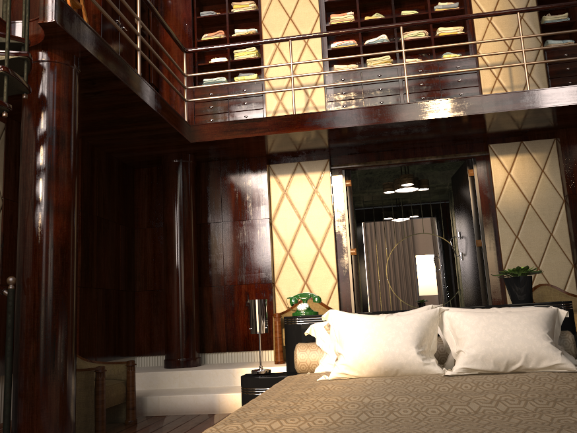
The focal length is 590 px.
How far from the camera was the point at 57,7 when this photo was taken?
9.96 ft

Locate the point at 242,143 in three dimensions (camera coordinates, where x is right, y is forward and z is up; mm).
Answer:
(-410, 5229, 650)

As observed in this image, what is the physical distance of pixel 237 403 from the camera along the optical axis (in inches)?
167

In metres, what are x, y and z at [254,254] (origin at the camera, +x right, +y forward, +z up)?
(-0.32, 5.53, -0.36)

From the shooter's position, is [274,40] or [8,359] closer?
[8,359]

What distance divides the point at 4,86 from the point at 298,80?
141 inches

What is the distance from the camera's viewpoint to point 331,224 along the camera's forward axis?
5.57m

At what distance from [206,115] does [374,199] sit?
2564 mm

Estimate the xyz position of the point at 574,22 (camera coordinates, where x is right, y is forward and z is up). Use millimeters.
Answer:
(2793, 5670, 1894)

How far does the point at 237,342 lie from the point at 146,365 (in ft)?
3.00

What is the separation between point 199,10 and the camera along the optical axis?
6.40m

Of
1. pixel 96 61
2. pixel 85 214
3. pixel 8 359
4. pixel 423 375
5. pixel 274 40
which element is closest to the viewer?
pixel 423 375

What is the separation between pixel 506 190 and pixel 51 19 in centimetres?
406

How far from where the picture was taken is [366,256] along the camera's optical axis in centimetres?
737

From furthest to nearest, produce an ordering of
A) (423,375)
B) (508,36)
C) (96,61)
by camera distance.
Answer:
1. (508,36)
2. (96,61)
3. (423,375)

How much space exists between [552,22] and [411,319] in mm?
4452

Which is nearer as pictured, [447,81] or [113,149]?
[113,149]

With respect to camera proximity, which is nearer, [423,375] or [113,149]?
[423,375]

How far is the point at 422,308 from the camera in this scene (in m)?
2.99

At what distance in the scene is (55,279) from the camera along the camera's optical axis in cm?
309

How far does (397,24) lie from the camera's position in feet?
16.5

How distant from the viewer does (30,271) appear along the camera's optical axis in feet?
10.1

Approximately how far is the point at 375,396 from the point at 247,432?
540mm
